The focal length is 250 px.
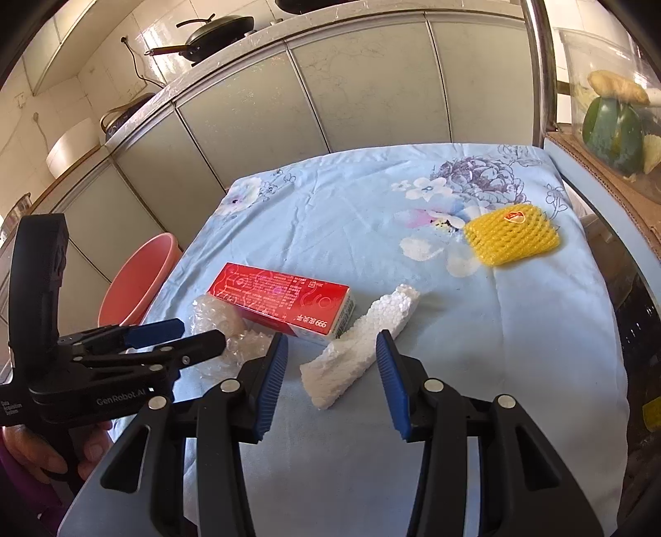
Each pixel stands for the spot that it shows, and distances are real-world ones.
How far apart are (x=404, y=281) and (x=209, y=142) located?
78.9cm

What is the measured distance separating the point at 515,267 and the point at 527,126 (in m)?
0.852

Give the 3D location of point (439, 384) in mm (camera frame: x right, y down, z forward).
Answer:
(37, 39, 76)

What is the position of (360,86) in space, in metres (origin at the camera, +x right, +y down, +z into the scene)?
(0.079, -0.521, 0.567)

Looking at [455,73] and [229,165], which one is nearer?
[455,73]

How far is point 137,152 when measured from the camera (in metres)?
0.648

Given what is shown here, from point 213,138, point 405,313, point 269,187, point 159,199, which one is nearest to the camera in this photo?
point 405,313

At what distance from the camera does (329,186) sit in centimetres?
31.4

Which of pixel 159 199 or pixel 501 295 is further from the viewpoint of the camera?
pixel 159 199

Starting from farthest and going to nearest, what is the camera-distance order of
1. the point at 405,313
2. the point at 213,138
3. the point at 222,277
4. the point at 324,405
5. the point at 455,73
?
the point at 213,138, the point at 455,73, the point at 222,277, the point at 405,313, the point at 324,405

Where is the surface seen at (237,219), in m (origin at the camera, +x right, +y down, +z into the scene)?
(-0.133, -0.076, 0.337)

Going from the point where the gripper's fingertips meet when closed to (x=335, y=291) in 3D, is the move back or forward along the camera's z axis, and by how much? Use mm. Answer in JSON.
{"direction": "forward", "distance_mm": 52}

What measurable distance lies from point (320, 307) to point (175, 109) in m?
0.827

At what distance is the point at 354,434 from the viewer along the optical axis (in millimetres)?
132

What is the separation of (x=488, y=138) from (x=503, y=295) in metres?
0.789

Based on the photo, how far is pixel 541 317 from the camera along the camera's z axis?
13.2 centimetres

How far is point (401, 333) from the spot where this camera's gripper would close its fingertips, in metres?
0.061

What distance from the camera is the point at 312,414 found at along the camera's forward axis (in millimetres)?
149

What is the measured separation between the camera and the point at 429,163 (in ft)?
0.896

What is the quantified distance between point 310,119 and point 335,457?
0.770 metres

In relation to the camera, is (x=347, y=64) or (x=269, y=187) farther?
(x=347, y=64)

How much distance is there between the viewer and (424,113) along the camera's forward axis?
24.31 inches

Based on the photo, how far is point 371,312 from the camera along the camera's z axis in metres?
0.174

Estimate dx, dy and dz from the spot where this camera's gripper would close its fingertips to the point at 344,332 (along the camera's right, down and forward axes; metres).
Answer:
(0.008, 0.007, 0.051)

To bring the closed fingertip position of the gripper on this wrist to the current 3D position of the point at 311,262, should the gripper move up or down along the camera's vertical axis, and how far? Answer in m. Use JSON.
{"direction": "up", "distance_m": 0.047}

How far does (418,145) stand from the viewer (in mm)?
298

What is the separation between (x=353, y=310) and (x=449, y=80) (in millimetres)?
749
